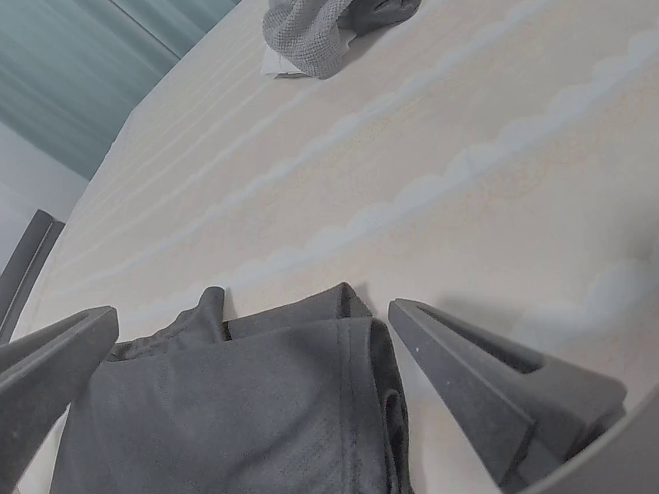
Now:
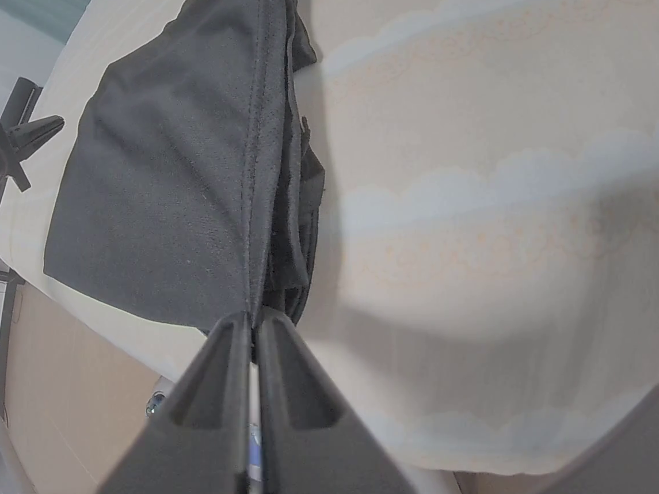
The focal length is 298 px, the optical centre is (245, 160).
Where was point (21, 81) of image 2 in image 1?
[38, 214]
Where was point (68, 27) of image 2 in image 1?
[88, 167]
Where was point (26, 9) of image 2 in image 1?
[50, 143]
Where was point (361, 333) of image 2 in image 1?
out of view
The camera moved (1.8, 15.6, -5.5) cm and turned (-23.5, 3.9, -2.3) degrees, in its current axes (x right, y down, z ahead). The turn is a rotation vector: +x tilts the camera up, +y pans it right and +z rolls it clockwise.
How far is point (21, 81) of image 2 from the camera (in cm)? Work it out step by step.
Same point in image 1: (38, 214)
Lens distortion: too large to triangulate
Depth by eye ≈ 205.1 cm
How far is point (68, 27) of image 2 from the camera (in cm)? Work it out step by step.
Same point in image 1: (88, 167)
Lens distortion: too large to triangulate
Depth by eye ≈ 213.9 cm
